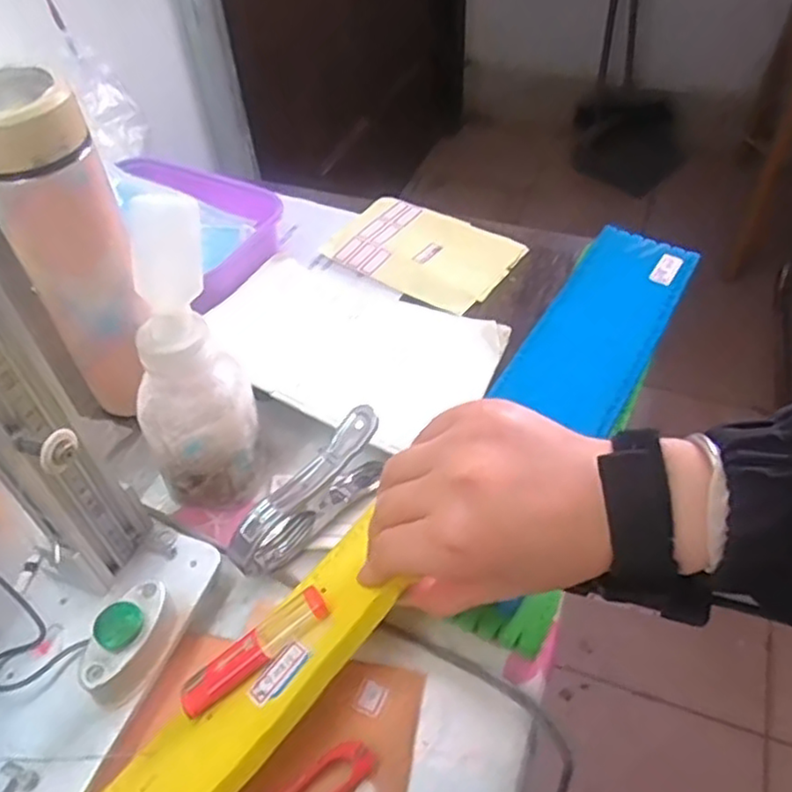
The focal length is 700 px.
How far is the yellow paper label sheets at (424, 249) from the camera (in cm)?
60.4
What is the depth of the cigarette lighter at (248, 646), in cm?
35.8
